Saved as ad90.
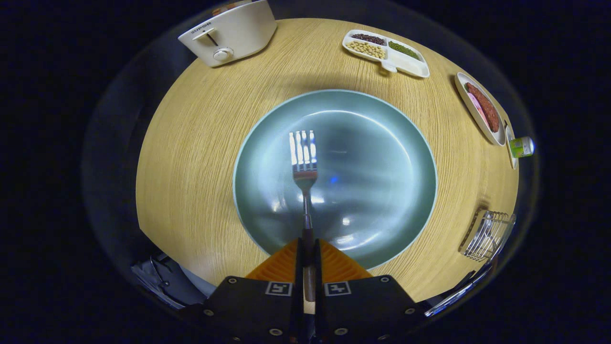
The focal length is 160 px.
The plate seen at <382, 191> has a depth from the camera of 15.2 cm.
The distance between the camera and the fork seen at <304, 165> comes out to 15.3 cm.
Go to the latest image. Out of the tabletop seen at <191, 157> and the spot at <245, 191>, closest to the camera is the spot at <245, 191>.
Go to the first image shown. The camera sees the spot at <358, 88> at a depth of 16.8 cm.
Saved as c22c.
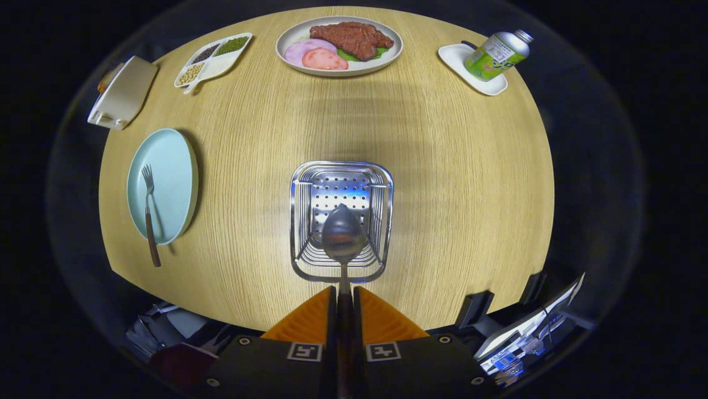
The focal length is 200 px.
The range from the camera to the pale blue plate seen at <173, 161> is 22.7 cm.
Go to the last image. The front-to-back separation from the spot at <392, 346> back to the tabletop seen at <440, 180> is 19.6 cm.
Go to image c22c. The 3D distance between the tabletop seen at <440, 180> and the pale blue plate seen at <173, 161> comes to 40.7 cm.
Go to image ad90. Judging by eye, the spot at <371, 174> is 15.4 cm from the camera.
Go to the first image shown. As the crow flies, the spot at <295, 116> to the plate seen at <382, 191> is 12.8 cm.
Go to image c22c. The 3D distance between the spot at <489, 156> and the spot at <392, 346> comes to 31.5 cm.
